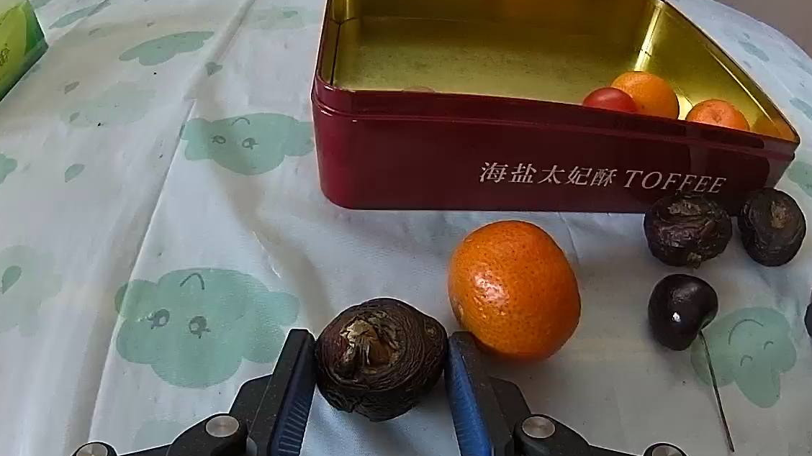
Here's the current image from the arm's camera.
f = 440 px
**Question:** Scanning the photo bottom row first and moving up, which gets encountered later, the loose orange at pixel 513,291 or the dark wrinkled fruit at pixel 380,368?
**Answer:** The loose orange

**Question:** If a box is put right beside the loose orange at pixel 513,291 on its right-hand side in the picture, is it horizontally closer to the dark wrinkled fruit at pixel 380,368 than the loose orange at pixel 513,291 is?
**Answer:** No

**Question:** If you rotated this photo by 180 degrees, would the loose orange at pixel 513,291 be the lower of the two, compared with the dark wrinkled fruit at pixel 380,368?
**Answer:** Yes

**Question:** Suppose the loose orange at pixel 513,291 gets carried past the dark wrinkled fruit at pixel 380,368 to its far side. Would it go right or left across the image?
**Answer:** Left

